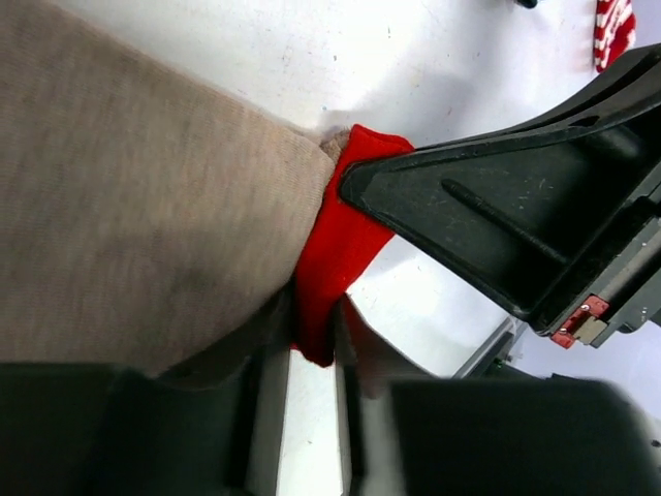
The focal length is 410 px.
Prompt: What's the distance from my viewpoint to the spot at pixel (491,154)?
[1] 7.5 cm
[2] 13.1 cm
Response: [2]

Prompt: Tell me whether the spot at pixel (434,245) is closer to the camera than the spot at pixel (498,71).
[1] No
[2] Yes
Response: [2]

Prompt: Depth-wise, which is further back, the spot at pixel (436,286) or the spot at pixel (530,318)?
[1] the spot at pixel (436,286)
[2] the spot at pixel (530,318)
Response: [1]

